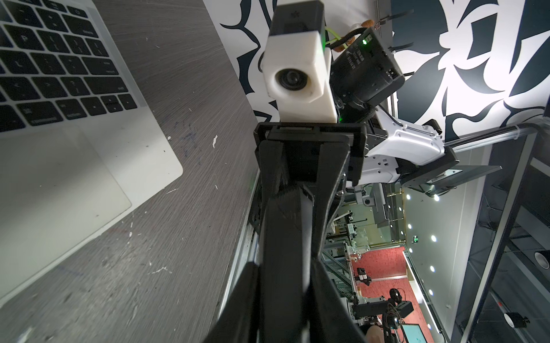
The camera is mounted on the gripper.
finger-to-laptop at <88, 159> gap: 20.6 centimetres
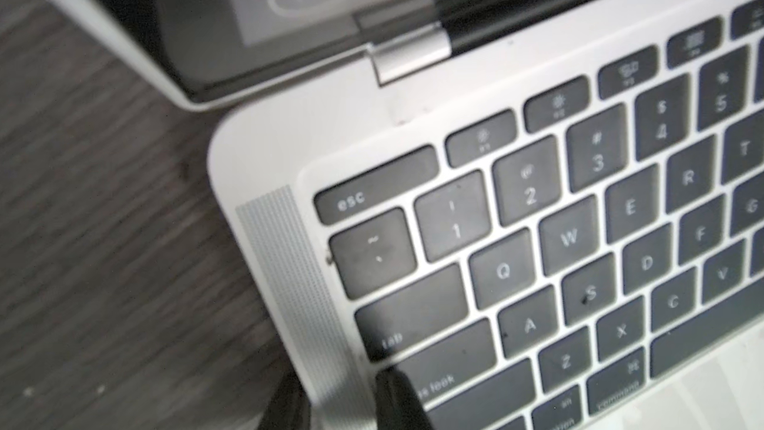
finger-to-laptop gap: 8.6 centimetres
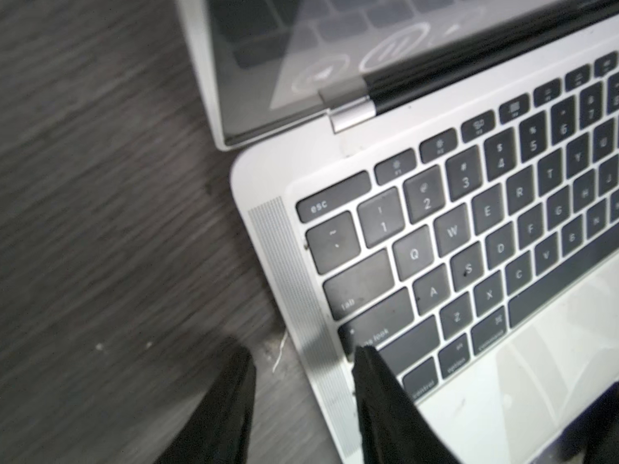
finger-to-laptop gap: 9.7 centimetres
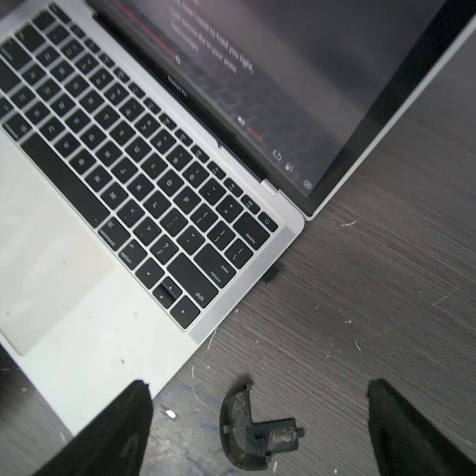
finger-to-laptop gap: 20.4 centimetres
